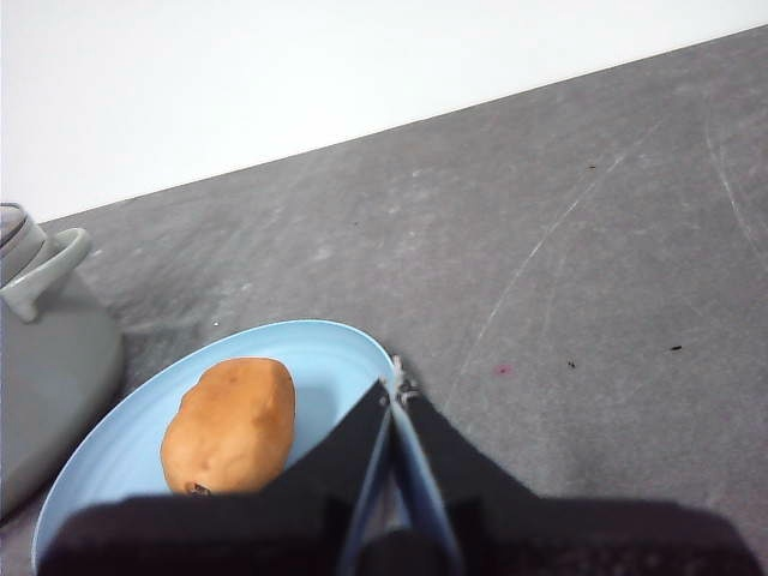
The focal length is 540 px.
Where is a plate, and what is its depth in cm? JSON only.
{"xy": [336, 353], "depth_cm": 35.1}
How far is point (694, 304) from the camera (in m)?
0.306
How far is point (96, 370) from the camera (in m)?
0.357
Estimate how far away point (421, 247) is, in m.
0.453
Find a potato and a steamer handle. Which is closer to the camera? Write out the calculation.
Potato: pixel (232, 424), depth: about 25.4 cm
Steamer handle: pixel (42, 270), depth: about 30.9 cm
Depths: 25.4 < 30.9
Closer: potato
